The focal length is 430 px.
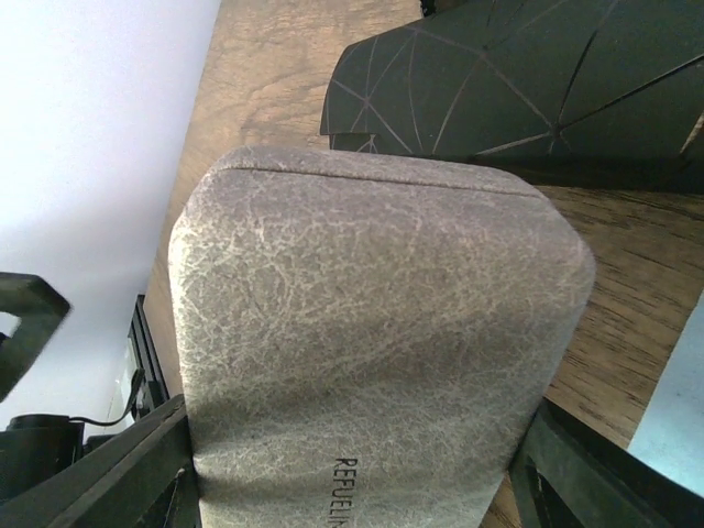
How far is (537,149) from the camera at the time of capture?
0.11m

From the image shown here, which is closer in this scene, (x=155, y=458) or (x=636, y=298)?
(x=155, y=458)

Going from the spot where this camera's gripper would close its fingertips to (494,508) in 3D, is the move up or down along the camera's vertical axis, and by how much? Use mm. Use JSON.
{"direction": "down", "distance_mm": 45}

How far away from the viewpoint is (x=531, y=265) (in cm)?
6.2

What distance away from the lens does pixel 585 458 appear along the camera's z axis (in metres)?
0.07

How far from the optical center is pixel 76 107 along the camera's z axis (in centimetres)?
53.5

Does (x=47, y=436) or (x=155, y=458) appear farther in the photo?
(x=47, y=436)

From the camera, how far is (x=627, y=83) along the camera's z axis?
0.303 ft

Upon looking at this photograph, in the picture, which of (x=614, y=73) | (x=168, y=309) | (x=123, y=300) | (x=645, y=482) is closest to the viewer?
(x=645, y=482)

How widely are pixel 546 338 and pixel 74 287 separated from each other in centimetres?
68.9

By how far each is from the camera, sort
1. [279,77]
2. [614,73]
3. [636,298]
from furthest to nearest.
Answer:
[279,77]
[636,298]
[614,73]

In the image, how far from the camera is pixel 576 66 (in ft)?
0.33

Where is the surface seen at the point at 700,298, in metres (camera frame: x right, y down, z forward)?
(0.086, 0.009, 0.104)

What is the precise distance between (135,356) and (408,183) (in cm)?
62.1

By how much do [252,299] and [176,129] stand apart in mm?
619

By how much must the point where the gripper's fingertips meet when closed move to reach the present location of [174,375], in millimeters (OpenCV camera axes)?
(-187, 84, 356)

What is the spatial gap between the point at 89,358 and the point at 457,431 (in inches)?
28.48

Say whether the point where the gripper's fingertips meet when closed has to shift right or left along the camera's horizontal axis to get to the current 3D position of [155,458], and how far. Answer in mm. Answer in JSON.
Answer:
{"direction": "left", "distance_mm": 35}

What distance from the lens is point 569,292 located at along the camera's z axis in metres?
0.07

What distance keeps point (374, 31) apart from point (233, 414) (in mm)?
228

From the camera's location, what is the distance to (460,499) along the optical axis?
0.10 metres

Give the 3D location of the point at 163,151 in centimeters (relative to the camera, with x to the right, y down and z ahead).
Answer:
(-26.4, -16.0, 60.5)

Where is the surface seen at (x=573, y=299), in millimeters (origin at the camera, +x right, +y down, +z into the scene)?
(34, 6, 66)

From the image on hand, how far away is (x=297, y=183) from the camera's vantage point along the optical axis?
0.07 meters

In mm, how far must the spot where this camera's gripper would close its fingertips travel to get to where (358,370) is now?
29

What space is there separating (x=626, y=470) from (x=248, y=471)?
65mm
